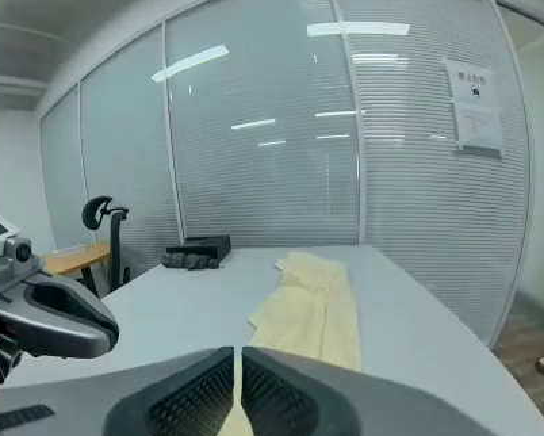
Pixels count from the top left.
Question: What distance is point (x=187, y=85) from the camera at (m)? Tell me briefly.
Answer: In camera coordinates, point (x=187, y=85) has a depth of 1.074 metres.

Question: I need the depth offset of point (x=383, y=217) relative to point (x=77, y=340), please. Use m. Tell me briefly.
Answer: Relative to the camera, point (x=383, y=217) is deeper than point (x=77, y=340) by 0.895 metres.

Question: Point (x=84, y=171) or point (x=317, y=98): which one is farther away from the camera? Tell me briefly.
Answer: Comparing point (x=84, y=171) with point (x=317, y=98), the object at greater depth is point (x=84, y=171).

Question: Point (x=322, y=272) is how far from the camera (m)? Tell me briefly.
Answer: From the viewpoint of this photo, point (x=322, y=272) is 0.591 metres away.

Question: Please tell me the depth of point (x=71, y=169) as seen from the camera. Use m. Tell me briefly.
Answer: The z-distance from the camera to point (x=71, y=169) is 1.380 metres.

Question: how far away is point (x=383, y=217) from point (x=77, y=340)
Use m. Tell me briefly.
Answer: Going straight from point (x=77, y=340) to point (x=383, y=217) covers 1.136 metres.

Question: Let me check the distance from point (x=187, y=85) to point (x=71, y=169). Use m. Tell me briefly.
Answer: Between point (x=187, y=85) and point (x=71, y=169), the distance is 1.424 metres.

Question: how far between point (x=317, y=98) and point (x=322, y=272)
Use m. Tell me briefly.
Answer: In the real scene, point (x=317, y=98) and point (x=322, y=272) are separated by 0.846 metres, point to point.

